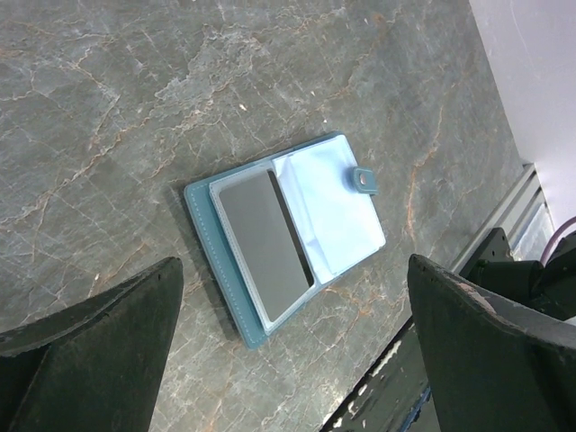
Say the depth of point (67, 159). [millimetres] Around 195 millimetres.
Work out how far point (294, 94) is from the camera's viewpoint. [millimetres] 301 millimetres from the camera.
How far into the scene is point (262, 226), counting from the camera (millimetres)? 248 millimetres or so.
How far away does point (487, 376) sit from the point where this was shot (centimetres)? Somewhere near 8.5 centimetres.
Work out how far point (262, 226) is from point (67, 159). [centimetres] Roughly 11.3 centimetres.
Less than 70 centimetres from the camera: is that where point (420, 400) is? Yep
